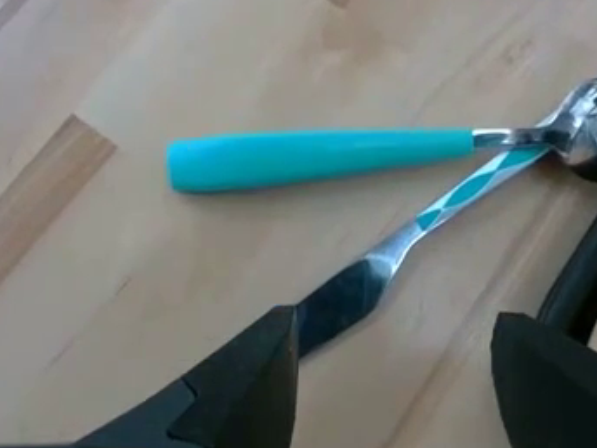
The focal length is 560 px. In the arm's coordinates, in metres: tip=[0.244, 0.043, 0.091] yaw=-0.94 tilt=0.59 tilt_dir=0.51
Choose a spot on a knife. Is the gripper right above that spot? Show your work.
Knife: pixel (375, 270)
Going straight down, the gripper lands at: (352, 347)
Offset right in the picture ~ 0.009 m
Offset up in the picture ~ 0.027 m
Picture right, in the arm's axes = (cos(yaw), sin(yaw)) = (cos(-0.94), sin(-0.94)) = (0.590, -0.808)
Picture up, in the arm's axes = (-sin(yaw), cos(yaw)) = (0.808, 0.590)
Move = offset right * picture right + offset up * picture up = 0.009 * (0.590, -0.808) + 0.027 * (0.808, 0.590) = (0.027, 0.009) m
Goal = tip + move = (0.244, 0.043) + (0.027, 0.009) = (0.271, 0.052) m
Length of the move = sqrt(0.027**2 + 0.009**2) = 0.028 m
Lined up (within 0.02 m)? 0.028 >= 0.02, so no
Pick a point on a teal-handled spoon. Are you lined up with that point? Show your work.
Teal-handled spoon: pixel (325, 158)
Going straight down, the gripper lands at: (352, 347)
Offset right in the picture ~ -0.011 m
Offset up in the picture ~ 0.066 m
Picture right, in the arm's axes = (cos(yaw), sin(yaw)) = (cos(-0.94), sin(-0.94)) = (0.590, -0.808)
Picture up, in the arm's axes = (-sin(yaw), cos(yaw)) = (0.808, 0.590)
Move = offset right * picture right + offset up * picture up = -0.011 * (0.590, -0.808) + 0.066 * (0.808, 0.590) = (0.047, 0.048) m
Goal = tip + move = (0.244, 0.043) + (0.047, 0.048) = (0.291, 0.091) m
Length of the move = sqrt(0.047**2 + 0.048**2) = 0.067 m
Lined up (within 0.02 m)? 0.067 >= 0.02, so no
